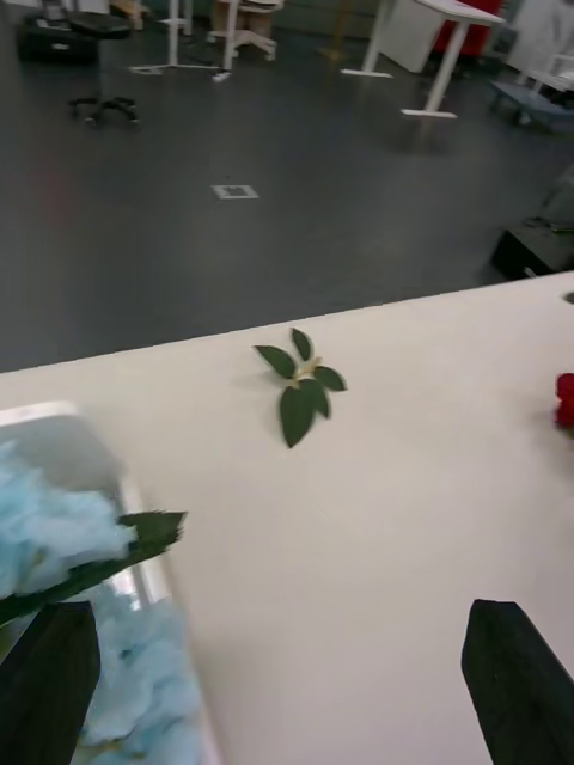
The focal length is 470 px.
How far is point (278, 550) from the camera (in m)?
0.41
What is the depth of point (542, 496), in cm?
50.6
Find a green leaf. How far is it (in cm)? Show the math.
Pixel: (281, 362)
Edge pixels: (265, 345), (293, 374)
Size in pixels = sqrt((293 - 265)^2 + (374 - 345)^2) = 40 px
True size: about 4.7 cm
Depth = focal length * true size / size in pixels = 470 * 4.7 / 40 = 55.2 cm
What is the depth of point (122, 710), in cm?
22.8
